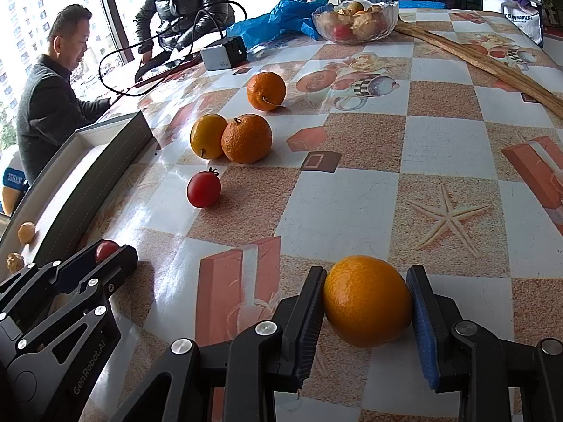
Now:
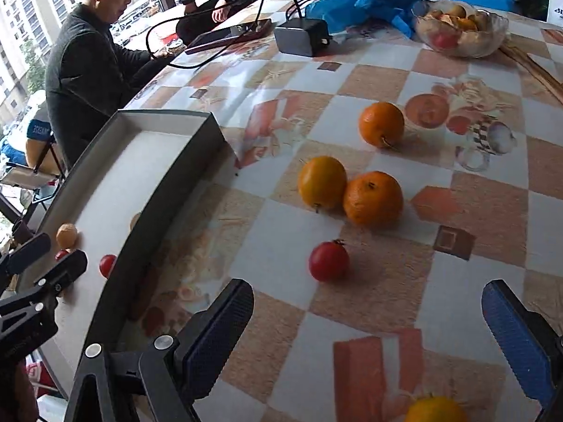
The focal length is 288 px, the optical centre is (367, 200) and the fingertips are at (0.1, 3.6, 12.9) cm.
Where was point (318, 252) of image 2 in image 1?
[191, 182]
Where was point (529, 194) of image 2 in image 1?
[407, 118]
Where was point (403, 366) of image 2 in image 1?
[260, 273]
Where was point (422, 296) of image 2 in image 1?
[284, 208]
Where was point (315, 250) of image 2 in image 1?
[190, 181]
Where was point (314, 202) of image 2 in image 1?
[200, 149]
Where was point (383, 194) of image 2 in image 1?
[247, 125]
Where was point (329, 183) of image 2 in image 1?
[211, 130]
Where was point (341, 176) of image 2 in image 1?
[221, 125]
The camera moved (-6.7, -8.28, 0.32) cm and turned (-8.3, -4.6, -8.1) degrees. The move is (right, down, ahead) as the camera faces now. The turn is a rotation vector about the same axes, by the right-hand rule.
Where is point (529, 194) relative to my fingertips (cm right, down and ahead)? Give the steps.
In image 1: (407, 118)
Lens distortion: noticeable, but triangulation still works here
Without the rotation = (407, 118) rotated by (8.3, 4.6, 8.1) degrees = (449, 78)
Disparity in y = 78 - 194 = -116 px
Pixels from centre = 78 - 200 = -122 px
Depth = (focal length * move down - pixels from centre * move ahead) / disparity = (288 * (-8.28) - (-122) * 0.32) / (-116) = (-2384.64 - (-39.04)) / (-116) = -2345.6 / (-116) = 20.2 cm
Right of the camera ~ 12.8 cm
Down from the camera ~ -0.4 cm
From the fingertips = (right, down, depth) - fingertips = (12.8, -0.4, 20.2) - (0.1, 3.6, 12.9) = (12.7, -4.0, 7.3) cm
Would closing now pinch that exact spot? no
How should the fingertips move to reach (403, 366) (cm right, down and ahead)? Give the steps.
In image 1: (260, 273)
Lens distortion: too large to triangulate
Depth ~ 14.1 cm
Right of the camera ~ 2.0 cm
Down from the camera ~ 9.3 cm
From the fingertips = (right, down, depth) - fingertips = (2.0, 9.3, 14.1) - (0.1, 3.6, 12.9) = (1.9, 5.7, 1.2) cm
Would closing now pinch that exact spot? no
